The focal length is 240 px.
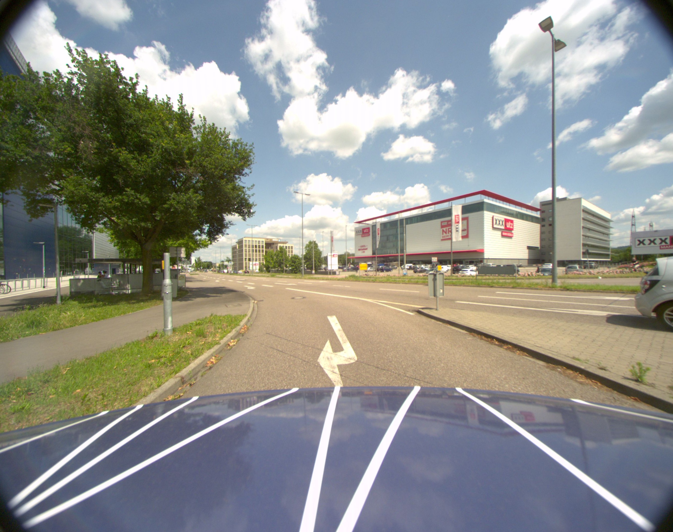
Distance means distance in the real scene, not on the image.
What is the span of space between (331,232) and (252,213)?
45286mm

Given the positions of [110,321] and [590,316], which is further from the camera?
[110,321]

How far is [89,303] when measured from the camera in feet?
41.3

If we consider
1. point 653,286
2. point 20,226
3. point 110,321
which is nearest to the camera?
point 653,286

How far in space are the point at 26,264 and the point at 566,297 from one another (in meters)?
58.6

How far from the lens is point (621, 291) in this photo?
925 centimetres

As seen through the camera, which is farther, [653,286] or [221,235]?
[221,235]

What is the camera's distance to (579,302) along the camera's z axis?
862 cm

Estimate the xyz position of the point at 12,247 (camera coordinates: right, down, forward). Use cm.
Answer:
(-4207, -278, 3055)

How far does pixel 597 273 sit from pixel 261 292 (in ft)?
112

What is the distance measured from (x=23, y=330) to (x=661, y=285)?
1548 cm

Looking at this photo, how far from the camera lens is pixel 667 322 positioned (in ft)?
14.8

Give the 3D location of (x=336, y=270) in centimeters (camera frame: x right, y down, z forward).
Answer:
(-45, 52, 6927)

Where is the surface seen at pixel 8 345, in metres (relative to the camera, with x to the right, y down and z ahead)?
(-7.97, 1.87, 5.71)

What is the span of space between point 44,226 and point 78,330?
5238 centimetres

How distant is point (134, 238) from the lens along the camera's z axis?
13693 millimetres

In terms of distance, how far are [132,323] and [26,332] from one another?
7.77 ft

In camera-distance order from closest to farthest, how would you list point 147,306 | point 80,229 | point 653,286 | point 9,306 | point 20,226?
point 653,286 → point 147,306 → point 9,306 → point 80,229 → point 20,226

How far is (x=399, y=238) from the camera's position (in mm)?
50774

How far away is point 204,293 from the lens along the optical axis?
16.1m

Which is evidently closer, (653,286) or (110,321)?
(653,286)

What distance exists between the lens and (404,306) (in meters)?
9.56

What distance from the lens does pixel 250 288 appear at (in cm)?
2084
